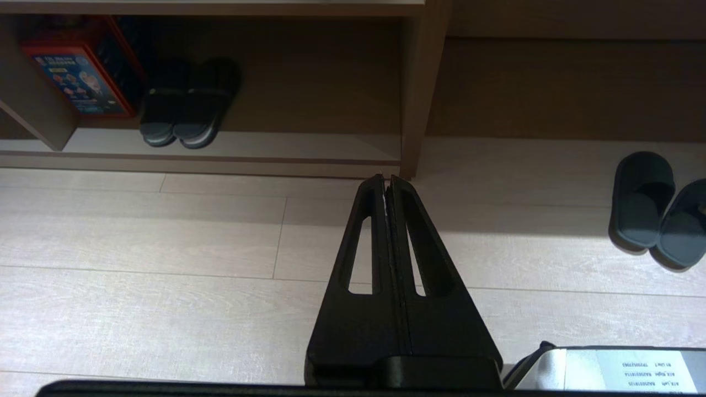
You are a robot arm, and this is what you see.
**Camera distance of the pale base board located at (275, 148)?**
Approximately 0.814 m.

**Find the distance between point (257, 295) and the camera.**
Roughly 0.722 m.

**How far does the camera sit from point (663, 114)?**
Estimated at 0.923 m.

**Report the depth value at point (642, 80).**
Looks like 0.983 m.

